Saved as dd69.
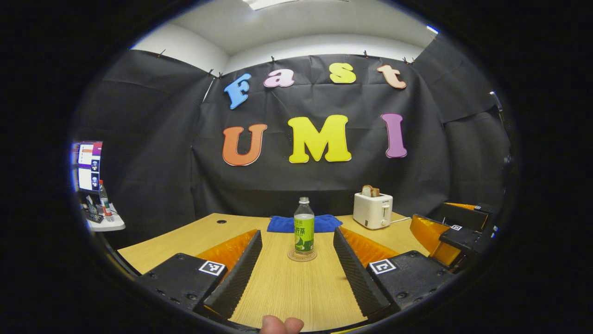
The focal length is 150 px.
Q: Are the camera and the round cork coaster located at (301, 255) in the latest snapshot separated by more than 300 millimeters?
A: Yes.
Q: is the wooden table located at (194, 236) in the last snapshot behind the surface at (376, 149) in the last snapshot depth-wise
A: No.
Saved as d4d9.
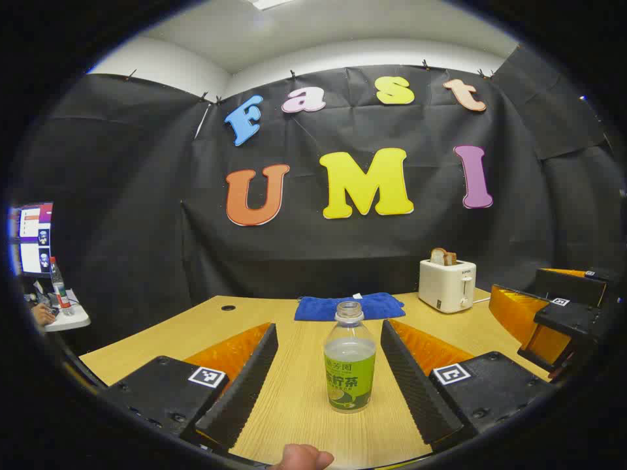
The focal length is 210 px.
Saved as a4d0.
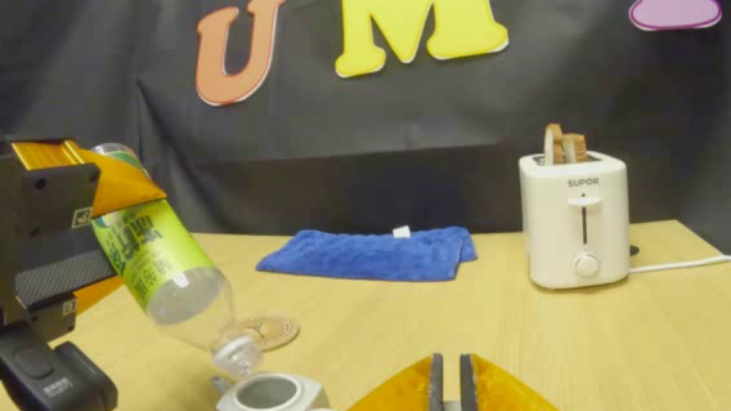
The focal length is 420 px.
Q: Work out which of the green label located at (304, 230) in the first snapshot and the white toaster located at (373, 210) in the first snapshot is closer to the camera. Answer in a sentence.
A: From the camera's viewpoint, the closer of the green label located at (304, 230) in the first snapshot and the white toaster located at (373, 210) in the first snapshot is the green label.
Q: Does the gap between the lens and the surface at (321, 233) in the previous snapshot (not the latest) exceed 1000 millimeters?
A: No.
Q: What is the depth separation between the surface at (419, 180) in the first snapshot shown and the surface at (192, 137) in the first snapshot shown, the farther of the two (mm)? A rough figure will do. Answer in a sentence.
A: Subtracting the depth of the surface at (419, 180) in the first snapshot shown from that of the surface at (192, 137) in the first snapshot shown gives 212 millimeters.
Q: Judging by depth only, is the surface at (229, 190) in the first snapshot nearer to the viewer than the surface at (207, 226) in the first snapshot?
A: No.
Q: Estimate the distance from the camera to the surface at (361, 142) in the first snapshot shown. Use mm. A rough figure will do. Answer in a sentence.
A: The surface at (361, 142) in the first snapshot shown is at a depth of 759 millimeters.
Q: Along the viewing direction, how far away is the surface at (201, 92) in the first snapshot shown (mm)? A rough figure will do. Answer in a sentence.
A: The surface at (201, 92) in the first snapshot shown has a depth from the camera of 877 millimeters.
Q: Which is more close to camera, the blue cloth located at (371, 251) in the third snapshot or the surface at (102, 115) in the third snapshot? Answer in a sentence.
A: Of the blue cloth located at (371, 251) in the third snapshot and the surface at (102, 115) in the third snapshot, the camera is closer to the blue cloth located at (371, 251) in the third snapshot.
